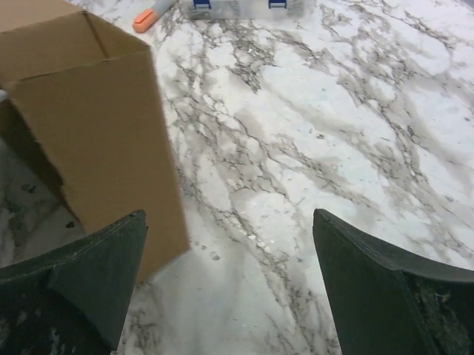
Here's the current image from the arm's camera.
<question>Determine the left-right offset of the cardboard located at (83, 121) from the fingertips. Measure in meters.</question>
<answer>0.068 meters to the left</answer>
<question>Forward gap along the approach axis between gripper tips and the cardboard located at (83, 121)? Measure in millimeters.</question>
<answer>28 millimeters</answer>
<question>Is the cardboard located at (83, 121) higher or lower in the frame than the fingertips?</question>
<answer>higher</answer>
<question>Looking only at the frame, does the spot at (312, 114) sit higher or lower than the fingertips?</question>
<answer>higher</answer>
